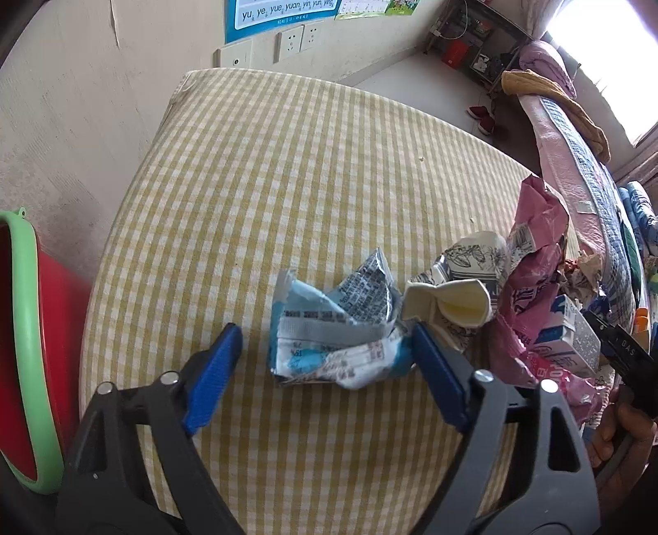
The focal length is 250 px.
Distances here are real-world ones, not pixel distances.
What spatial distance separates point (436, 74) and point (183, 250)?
1901 mm

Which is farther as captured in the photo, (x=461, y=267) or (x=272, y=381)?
(x=461, y=267)

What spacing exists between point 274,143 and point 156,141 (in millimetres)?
97

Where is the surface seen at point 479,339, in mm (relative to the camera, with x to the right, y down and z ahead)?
(108, 58, 149)

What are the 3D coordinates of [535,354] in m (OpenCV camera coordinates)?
(0.151, 0.070, 0.128)

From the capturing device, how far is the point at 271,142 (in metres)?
0.17

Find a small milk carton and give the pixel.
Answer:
(571, 338)

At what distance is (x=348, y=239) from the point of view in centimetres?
15.3

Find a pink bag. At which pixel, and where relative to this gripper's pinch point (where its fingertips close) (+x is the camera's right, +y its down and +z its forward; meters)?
(535, 266), offset (0.144, -0.029, 0.001)

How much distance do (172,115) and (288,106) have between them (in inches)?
4.00

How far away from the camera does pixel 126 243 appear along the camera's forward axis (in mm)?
118

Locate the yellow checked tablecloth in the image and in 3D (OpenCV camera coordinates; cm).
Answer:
[288,165], at (-2.6, -6.2, 16.2)

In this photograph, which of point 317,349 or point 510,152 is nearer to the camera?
point 317,349

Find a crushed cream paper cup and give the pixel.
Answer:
(456, 300)

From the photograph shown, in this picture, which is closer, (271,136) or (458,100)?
(271,136)

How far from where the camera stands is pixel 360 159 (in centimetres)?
17.9

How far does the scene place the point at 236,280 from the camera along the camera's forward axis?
129mm

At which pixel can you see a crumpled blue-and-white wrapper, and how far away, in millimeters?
(329, 329), 104 millimeters

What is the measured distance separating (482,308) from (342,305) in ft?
0.23

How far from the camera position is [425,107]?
1050 mm

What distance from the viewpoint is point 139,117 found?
0.889ft

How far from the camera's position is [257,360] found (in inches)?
4.63
